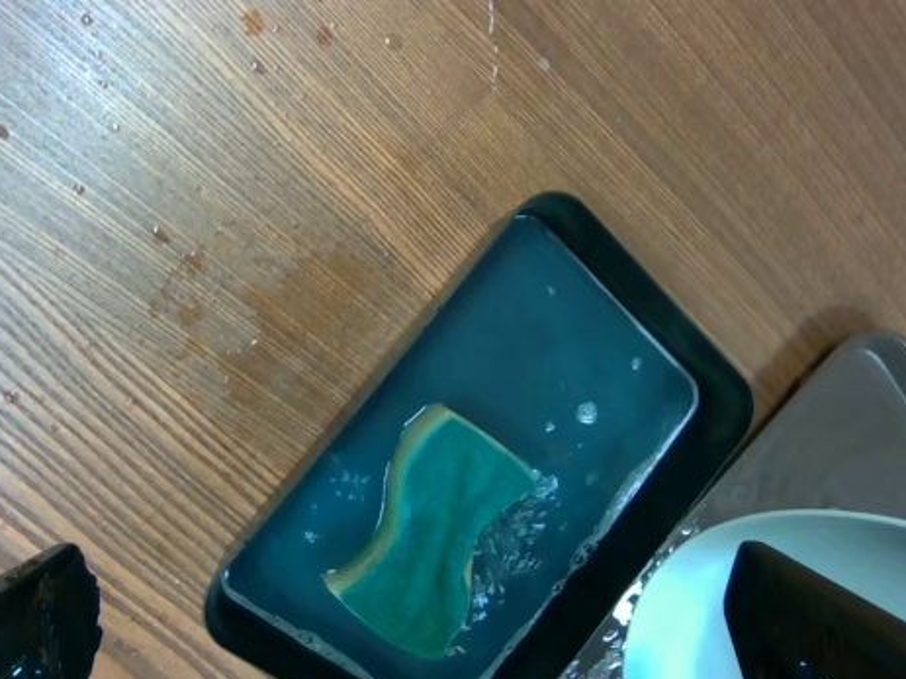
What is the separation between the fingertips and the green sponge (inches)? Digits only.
10.4

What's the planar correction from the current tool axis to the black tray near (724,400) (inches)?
right: 7.6, down: 4.9

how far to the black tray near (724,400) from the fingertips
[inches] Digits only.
13.9

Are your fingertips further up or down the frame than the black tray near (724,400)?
down

